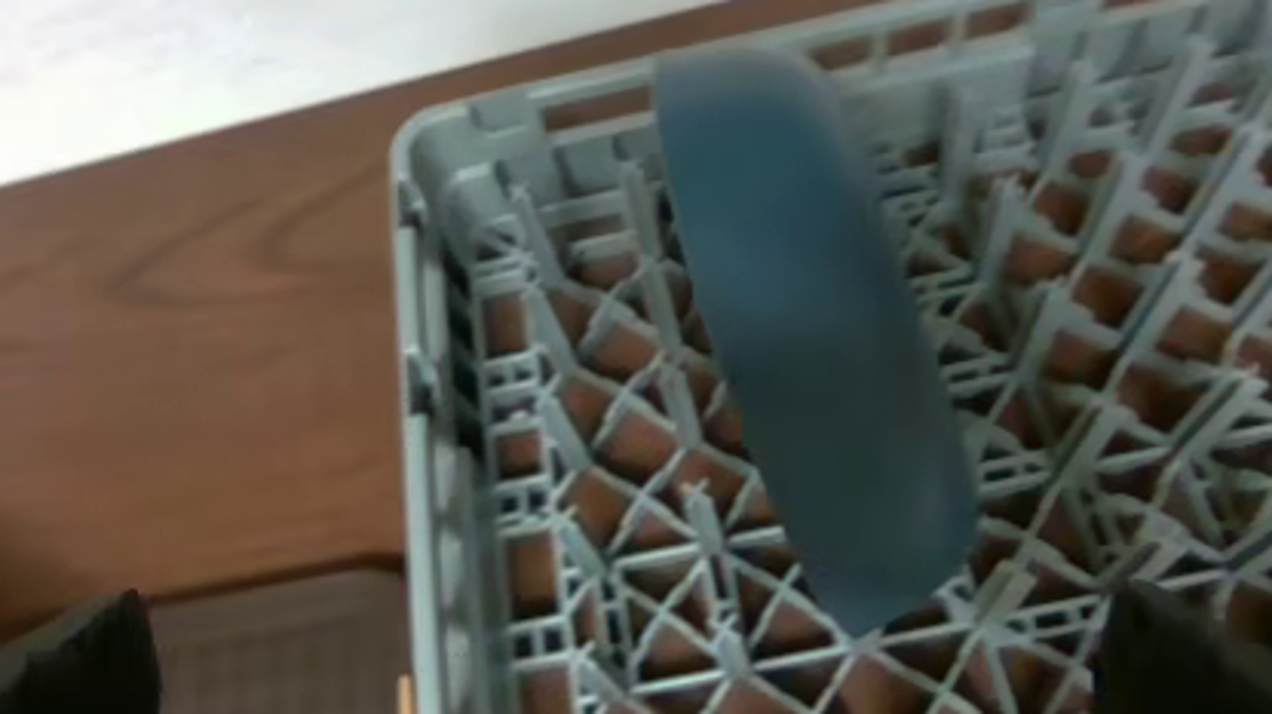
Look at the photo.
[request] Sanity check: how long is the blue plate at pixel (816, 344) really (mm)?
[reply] 172 mm.
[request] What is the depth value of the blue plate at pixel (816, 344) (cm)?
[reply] 24.2 cm.
